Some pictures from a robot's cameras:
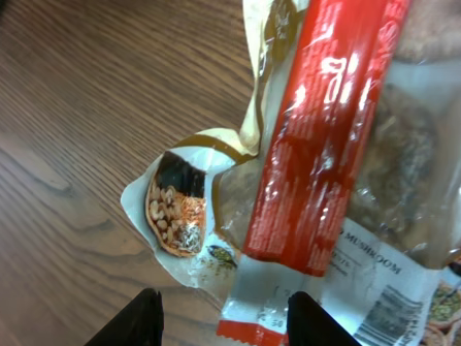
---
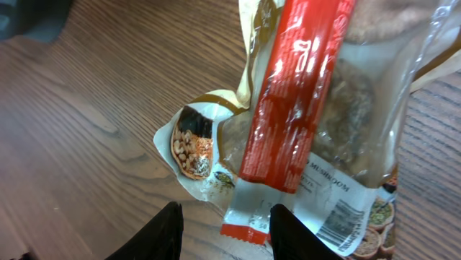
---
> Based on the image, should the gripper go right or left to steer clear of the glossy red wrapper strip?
left
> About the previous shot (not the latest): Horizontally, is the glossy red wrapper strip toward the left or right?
right
